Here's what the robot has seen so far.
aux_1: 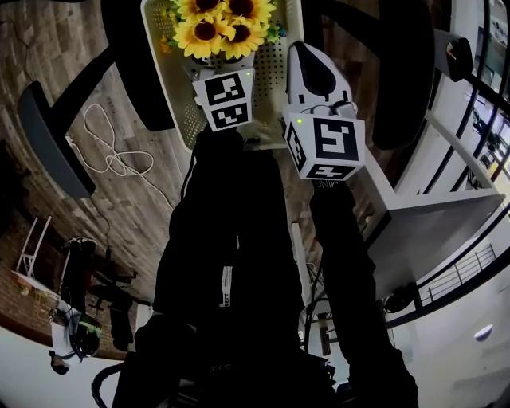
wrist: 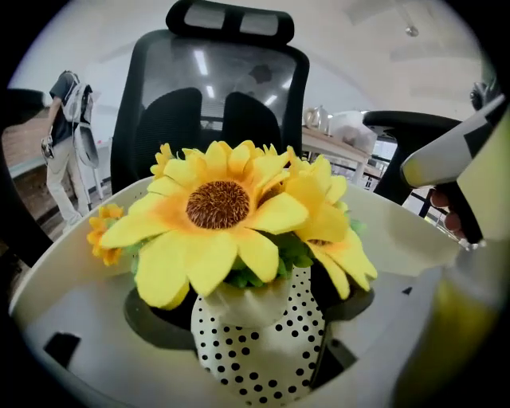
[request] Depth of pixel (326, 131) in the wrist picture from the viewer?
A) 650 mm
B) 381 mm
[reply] A
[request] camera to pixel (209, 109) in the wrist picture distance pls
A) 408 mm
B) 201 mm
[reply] B
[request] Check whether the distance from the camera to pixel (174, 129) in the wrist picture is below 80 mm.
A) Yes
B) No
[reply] B
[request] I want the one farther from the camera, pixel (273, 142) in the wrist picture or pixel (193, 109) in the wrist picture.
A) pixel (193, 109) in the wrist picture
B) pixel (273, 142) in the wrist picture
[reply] B
